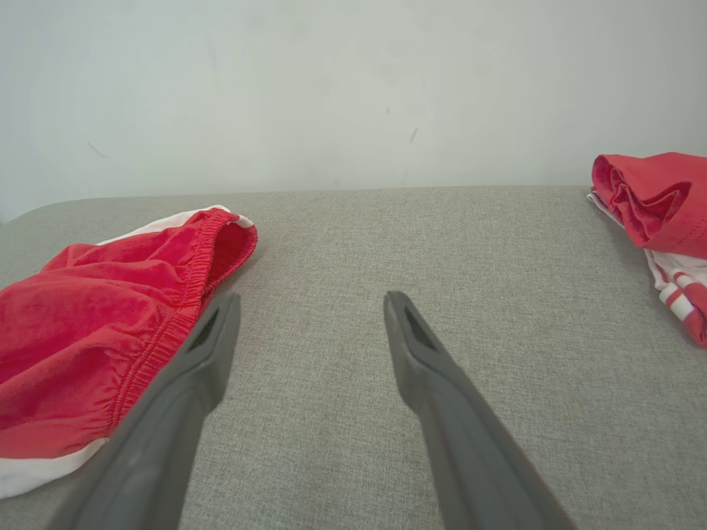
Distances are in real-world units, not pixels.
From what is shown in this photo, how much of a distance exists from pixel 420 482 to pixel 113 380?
16.1cm

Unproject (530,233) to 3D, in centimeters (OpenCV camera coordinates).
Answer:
(13.4, -2.4, 28.4)

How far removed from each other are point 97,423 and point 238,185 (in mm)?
474

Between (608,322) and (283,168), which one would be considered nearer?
(608,322)

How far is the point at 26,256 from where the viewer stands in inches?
14.20

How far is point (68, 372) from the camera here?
17.4 cm

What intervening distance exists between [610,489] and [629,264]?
0.151m

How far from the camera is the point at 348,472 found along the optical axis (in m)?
0.167

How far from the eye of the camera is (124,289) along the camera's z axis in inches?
8.14

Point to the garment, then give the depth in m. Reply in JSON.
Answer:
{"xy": [36, 346], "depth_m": 0.194}

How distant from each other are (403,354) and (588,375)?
150mm

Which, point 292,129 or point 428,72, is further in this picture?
point 292,129

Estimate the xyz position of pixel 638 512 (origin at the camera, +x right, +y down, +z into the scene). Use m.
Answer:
(0.113, 0.098, 0.145)

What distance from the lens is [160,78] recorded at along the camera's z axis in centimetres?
49.0

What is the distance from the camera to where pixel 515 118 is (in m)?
0.444

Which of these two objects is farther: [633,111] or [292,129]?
[292,129]

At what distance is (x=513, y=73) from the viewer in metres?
0.413

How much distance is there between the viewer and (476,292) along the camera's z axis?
240 millimetres
